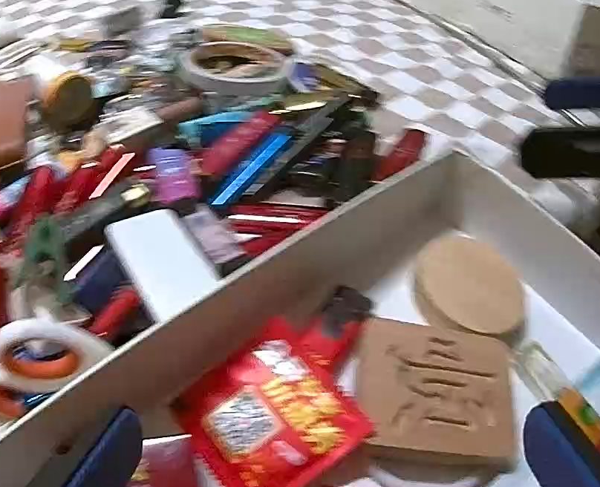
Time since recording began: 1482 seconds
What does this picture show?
A white open box holding a red packet and brown carved pieces sits beside a messy pile of small items on a checkered surface.
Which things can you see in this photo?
Open box, red packet, carved block, round disc, tape roll, pile of small items
Give me the range from the camera to the spot at (183,101). Use mm.
335 mm
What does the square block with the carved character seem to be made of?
Wood or a wood-like board
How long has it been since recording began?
It has been 1482 seconds since recording began.
